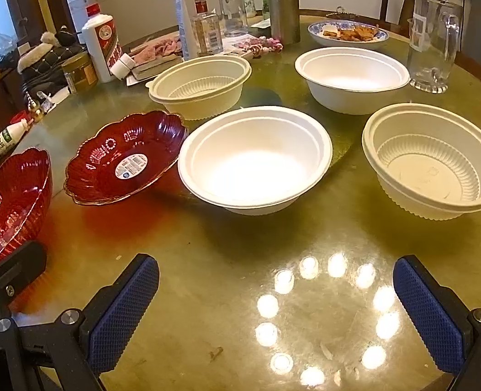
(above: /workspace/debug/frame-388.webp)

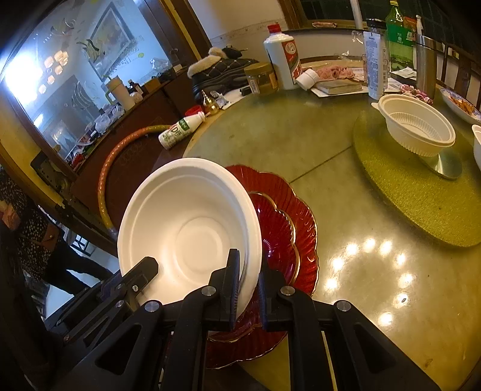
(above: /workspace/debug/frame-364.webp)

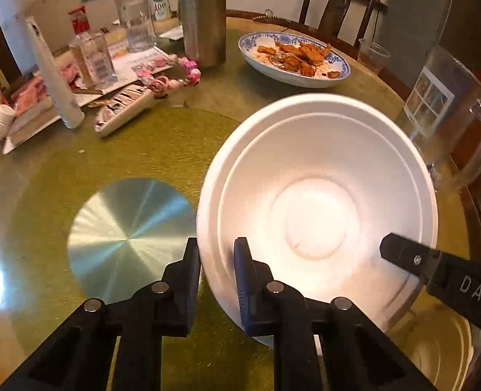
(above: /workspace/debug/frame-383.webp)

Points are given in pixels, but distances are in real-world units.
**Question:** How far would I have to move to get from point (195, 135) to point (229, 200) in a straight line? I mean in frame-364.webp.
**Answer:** 40.6 centimeters

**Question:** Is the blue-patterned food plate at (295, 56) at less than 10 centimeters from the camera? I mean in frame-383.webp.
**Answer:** No

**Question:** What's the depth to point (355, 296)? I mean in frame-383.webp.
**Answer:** 13.0 centimeters

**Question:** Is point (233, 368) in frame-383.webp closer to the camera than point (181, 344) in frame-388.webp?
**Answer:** Yes

